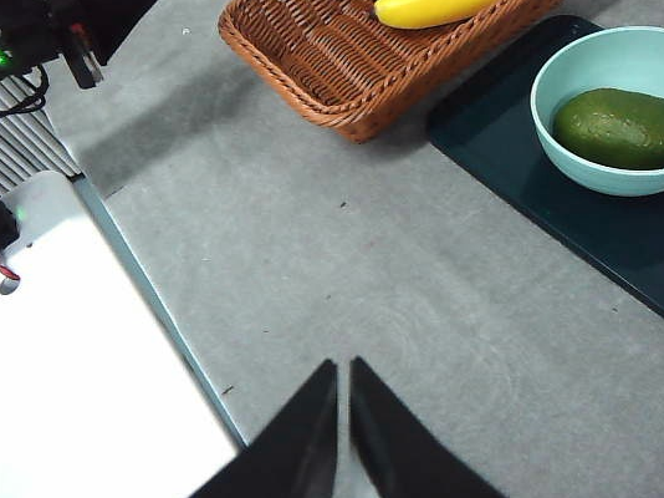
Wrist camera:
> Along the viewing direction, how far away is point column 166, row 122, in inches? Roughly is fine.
~21 inches
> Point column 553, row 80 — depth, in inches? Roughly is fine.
~15 inches
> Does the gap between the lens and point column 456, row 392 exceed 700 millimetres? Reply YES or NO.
NO
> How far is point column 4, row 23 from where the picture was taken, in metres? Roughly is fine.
~0.36 metres
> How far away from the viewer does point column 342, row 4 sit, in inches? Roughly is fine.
~20 inches
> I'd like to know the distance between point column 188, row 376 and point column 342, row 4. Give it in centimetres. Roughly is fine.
~36 centimetres
